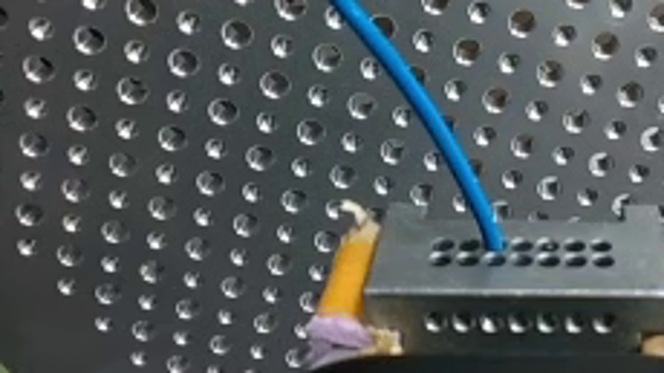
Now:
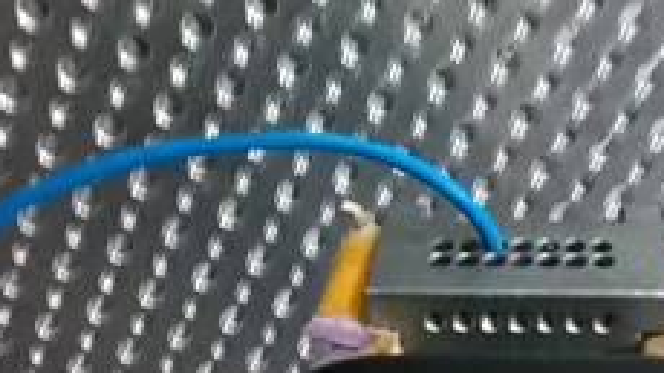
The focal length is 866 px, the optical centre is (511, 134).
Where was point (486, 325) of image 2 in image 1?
moved
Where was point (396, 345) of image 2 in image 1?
moved
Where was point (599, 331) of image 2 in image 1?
moved
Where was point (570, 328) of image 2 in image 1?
moved
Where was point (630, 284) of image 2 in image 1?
moved
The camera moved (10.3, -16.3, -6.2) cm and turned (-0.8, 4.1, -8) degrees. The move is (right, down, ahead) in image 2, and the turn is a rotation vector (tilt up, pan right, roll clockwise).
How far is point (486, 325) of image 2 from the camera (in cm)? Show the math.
In image 1: it moved, so can't triangulate
Depth by eye ≈ 11.6 cm
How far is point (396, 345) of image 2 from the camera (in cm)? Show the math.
In image 1: it moved, so can't triangulate
Depth by eye ≈ 11.6 cm
